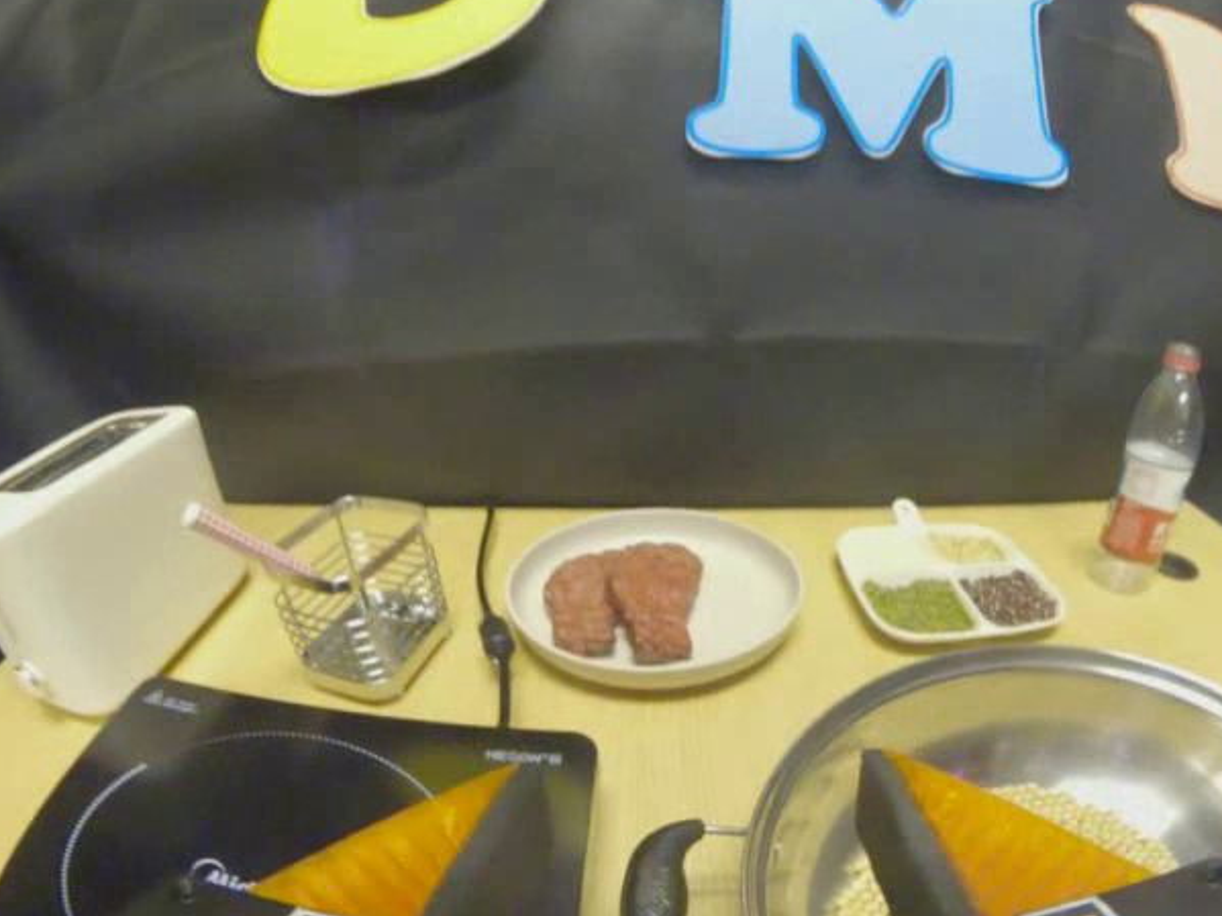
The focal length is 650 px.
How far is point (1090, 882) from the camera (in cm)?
7.3
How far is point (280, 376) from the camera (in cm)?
54.1
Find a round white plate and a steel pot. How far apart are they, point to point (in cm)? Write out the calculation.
Round white plate: pixel (753, 582), depth ~ 50.6 cm
Steel pot: pixel (1169, 780), depth ~ 23.4 cm
Gap across the image ~ 21.4 cm
Depth gap = 50.6 - 23.4 = 27.2 cm
Straight-line distance = sqrt(gap across the image**2 + depth gap**2) = sqrt(21.4**2 + 27.2**2) = 34.6 cm
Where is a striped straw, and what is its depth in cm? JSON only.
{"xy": [200, 515], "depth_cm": 29.7}
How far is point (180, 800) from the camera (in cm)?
20.6
